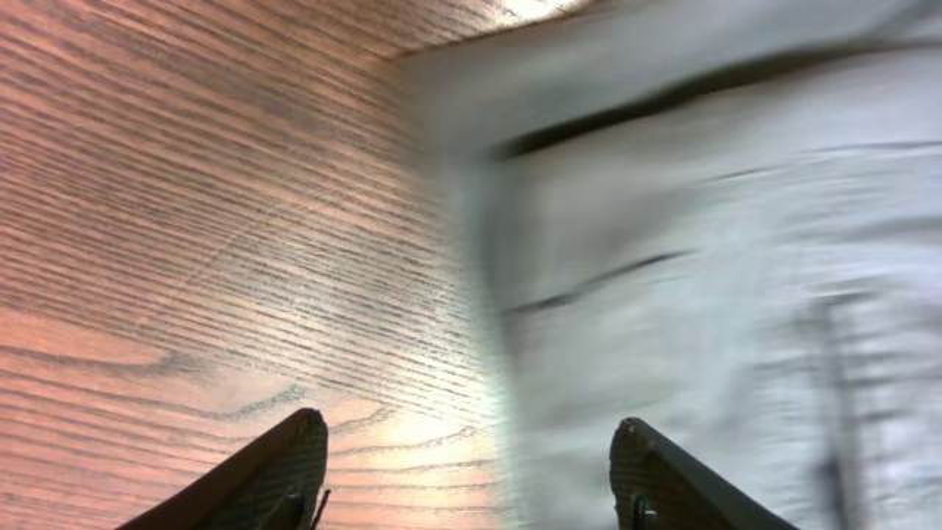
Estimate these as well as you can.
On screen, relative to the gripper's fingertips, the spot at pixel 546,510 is lower.
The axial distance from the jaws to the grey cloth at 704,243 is 6.5 centimeters.
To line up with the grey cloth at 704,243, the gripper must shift right.
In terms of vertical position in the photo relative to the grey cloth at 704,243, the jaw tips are further down.
